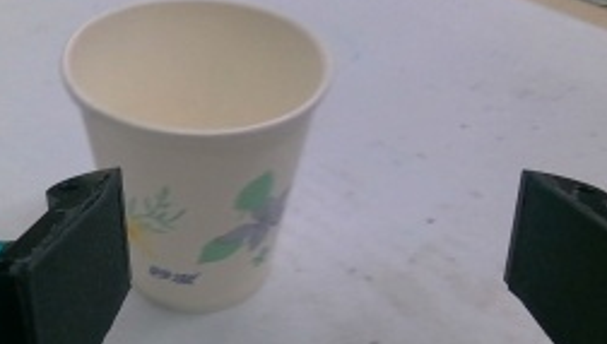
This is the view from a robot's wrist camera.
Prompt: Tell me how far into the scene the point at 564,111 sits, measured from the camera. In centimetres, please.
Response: around 31.4 cm

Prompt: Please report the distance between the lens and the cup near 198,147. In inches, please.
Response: around 4.6 in

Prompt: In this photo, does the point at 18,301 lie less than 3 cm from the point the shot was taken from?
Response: no

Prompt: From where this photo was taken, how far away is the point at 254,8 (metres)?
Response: around 0.166 m

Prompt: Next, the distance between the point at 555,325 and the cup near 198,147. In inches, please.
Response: around 3.1 in

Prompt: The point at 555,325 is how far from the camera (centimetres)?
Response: around 9.3 cm

